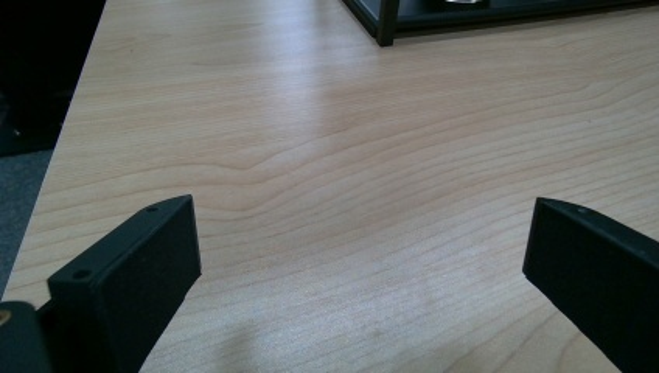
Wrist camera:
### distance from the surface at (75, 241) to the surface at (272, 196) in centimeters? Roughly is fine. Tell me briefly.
About 8 cm apart.

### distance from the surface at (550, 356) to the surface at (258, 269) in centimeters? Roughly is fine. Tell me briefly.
About 10 cm apart.

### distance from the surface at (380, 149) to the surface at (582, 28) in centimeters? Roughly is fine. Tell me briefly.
About 23 cm apart.

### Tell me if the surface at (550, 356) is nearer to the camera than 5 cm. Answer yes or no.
no

